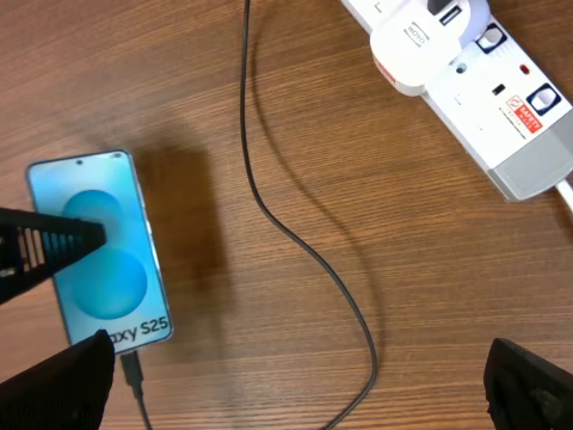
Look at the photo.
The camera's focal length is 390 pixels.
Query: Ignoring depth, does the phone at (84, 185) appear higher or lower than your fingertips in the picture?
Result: higher
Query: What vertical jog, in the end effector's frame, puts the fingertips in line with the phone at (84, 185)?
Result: down 1.0 in
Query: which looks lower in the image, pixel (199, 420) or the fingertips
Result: pixel (199, 420)
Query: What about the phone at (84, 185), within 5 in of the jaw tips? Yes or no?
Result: no
